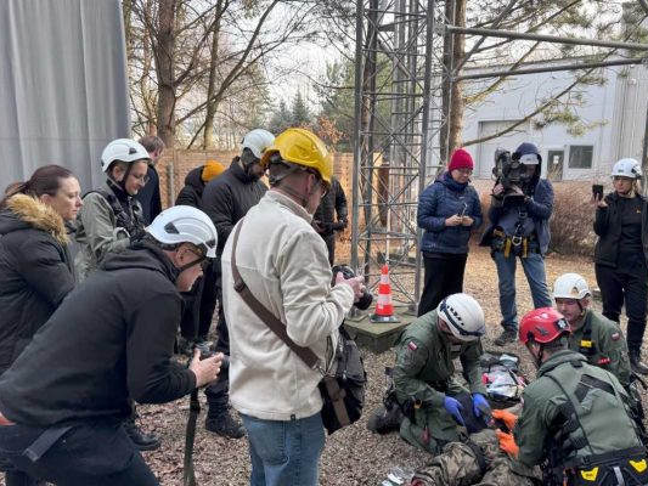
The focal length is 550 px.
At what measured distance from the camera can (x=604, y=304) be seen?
17.1ft

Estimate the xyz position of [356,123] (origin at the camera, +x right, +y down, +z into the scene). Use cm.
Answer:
(36, -132, 606)

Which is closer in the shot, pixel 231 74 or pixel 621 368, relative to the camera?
pixel 621 368

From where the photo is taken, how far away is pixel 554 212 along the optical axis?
11995 millimetres

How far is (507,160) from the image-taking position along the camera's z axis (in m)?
5.54

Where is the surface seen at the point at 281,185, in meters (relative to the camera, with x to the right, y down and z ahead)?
(-0.15, -0.21, 2.02)

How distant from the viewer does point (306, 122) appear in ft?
81.0

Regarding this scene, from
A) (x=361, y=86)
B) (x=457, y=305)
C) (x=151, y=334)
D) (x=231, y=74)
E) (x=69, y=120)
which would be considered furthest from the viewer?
(x=231, y=74)

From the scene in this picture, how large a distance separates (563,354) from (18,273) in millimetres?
2673

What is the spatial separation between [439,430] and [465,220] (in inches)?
92.4

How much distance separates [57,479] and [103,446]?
21 centimetres

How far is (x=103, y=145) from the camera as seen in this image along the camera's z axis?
14.4 ft

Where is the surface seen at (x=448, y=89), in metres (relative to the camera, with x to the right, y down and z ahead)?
(2.13, -2.63, 9.36)

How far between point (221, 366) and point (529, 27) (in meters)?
9.97

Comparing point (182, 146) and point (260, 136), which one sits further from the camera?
point (182, 146)

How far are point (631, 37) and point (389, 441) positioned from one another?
363 inches

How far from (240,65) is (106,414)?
10251 mm

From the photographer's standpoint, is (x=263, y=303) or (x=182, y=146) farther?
(x=182, y=146)

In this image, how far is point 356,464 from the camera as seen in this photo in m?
3.72

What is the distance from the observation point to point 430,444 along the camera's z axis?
3.68 m

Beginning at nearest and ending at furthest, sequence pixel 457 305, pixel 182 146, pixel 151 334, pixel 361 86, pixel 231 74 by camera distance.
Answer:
pixel 151 334 < pixel 457 305 < pixel 361 86 < pixel 231 74 < pixel 182 146

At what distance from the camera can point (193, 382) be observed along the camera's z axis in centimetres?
209

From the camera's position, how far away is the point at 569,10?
9902mm
